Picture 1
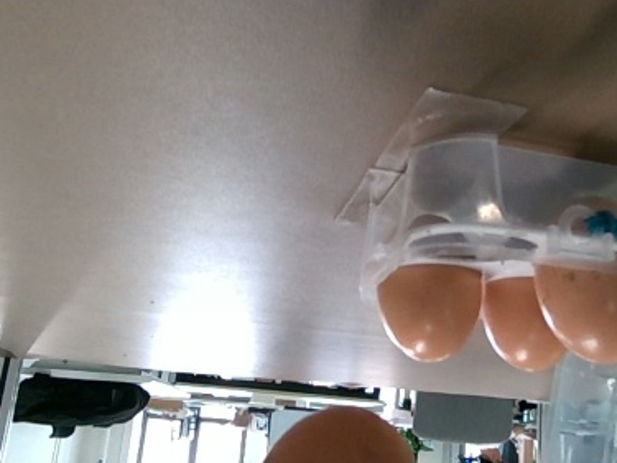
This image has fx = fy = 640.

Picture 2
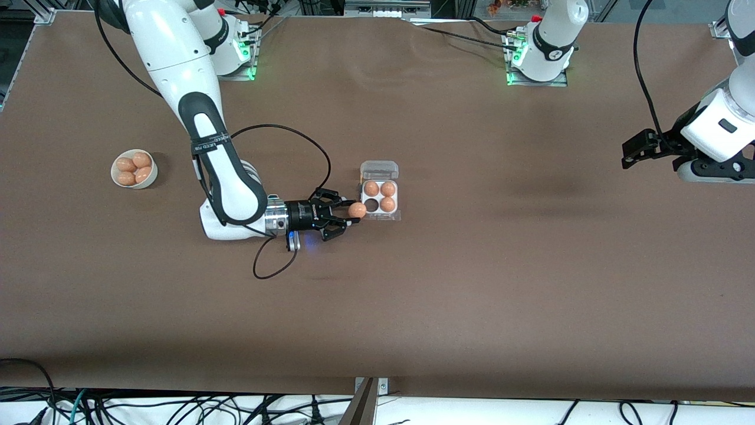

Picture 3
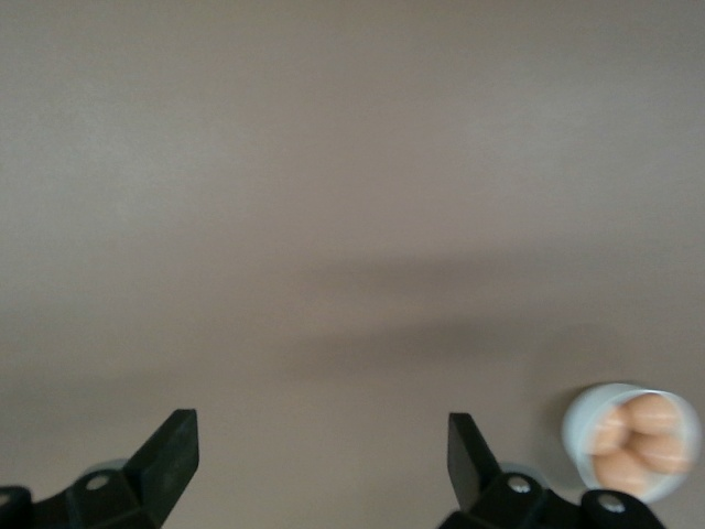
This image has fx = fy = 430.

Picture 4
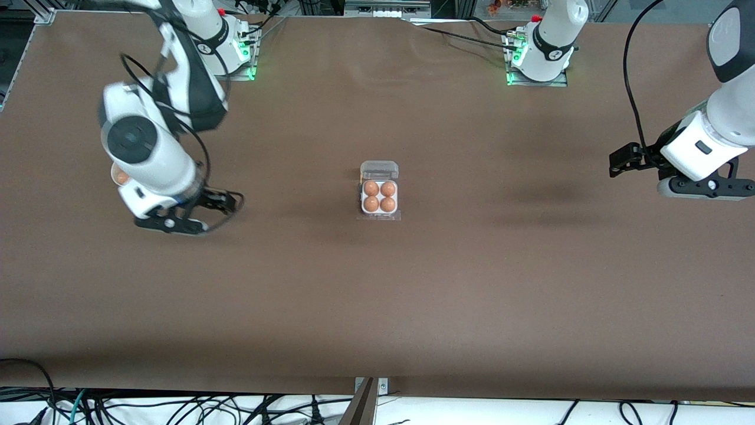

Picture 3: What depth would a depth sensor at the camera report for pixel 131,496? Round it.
10cm.
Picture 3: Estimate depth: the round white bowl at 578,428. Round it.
42cm.
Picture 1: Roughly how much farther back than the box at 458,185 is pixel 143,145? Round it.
4cm.
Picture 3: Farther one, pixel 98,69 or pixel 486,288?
Pixel 486,288.
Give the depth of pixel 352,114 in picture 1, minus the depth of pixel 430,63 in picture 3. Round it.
-18cm.
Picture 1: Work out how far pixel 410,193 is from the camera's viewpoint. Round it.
20cm.
